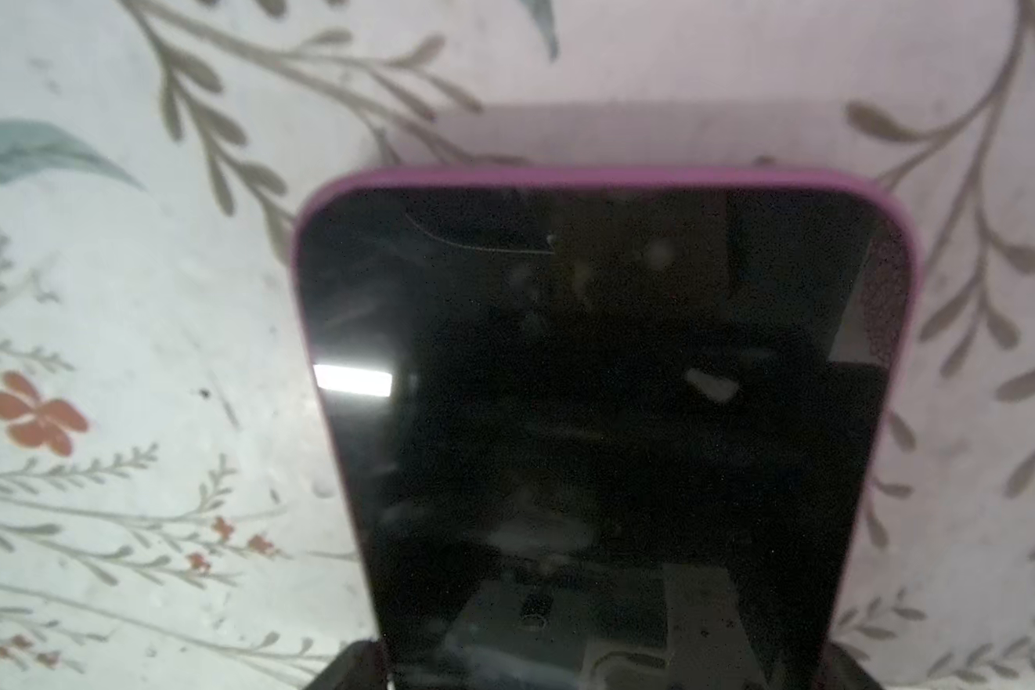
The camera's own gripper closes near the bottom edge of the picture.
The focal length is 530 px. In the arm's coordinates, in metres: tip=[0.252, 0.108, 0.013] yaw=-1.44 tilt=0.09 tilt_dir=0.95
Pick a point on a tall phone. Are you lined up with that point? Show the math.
Tall phone: pixel (603, 352)
Where the gripper would land: (590, 673)
Gap right in the image ≈ 0.002 m
Gap up in the image ≈ 0.061 m
Image right, in the arm's axes = (cos(yaw), sin(yaw)) = (cos(-1.44), sin(-1.44)) = (0.130, -0.991)
Image up, in the arm's axes = (-sin(yaw), cos(yaw)) = (0.991, 0.130)
Move = gap right × image right + gap up × image up = 0.002 × (0.130, -0.991) + 0.061 × (0.991, 0.130) = (0.061, 0.006) m
Goal = tip + move = (0.252, 0.108) + (0.061, 0.006) = (0.313, 0.114) m
Distance to move = √(0.061² + 0.006²) = 0.061 m
Lined up (within 0.02 m)? 0.061 ≥ 0.02, so no
